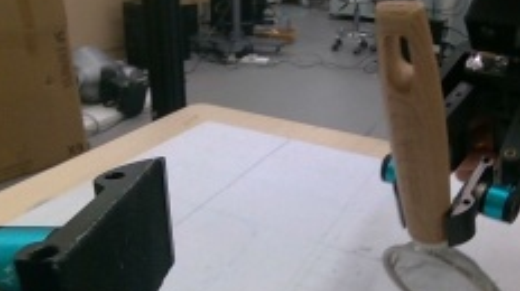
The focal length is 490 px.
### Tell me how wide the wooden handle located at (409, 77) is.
That'd be about 0.020 metres.

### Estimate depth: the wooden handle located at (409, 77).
It's about 0.169 metres away.

